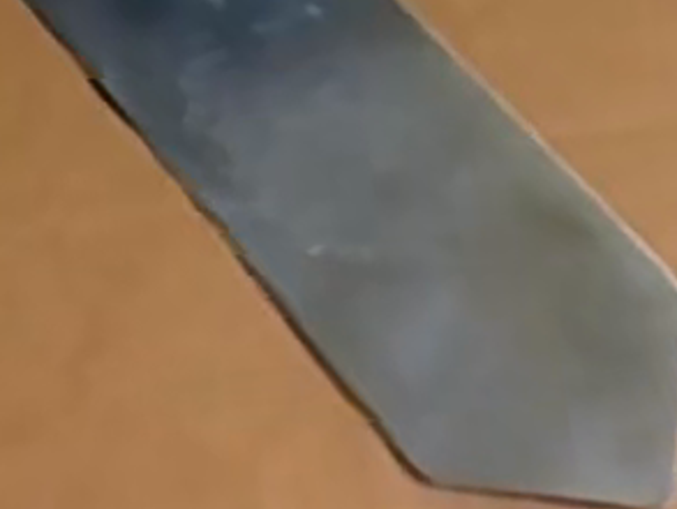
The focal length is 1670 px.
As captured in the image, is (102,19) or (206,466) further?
(102,19)

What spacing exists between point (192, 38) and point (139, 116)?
37 mm

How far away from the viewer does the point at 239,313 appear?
49.5cm

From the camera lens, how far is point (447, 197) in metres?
0.509

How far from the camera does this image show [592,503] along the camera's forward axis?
0.451m

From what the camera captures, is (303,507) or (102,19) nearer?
(303,507)

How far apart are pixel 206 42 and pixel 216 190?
0.063 m

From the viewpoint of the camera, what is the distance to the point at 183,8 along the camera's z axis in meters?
0.569

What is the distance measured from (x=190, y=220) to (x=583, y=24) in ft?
0.495

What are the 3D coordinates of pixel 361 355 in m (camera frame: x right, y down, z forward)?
(0.007, 0.029, 0.480)

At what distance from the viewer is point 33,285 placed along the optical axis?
1.672 ft

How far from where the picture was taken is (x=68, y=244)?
0.519m

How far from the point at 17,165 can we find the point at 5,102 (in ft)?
0.087

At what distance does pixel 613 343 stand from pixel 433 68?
4.70 inches

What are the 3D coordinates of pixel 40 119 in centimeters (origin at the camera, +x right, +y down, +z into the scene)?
(-9.4, -4.3, 54.6)

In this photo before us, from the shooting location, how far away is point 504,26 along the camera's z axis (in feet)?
1.850

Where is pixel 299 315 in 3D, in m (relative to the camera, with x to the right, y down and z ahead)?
(-0.011, 0.018, 0.491)

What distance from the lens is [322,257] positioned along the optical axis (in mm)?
501

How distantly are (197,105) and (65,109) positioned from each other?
0.138 feet

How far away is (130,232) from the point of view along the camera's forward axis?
0.518 metres
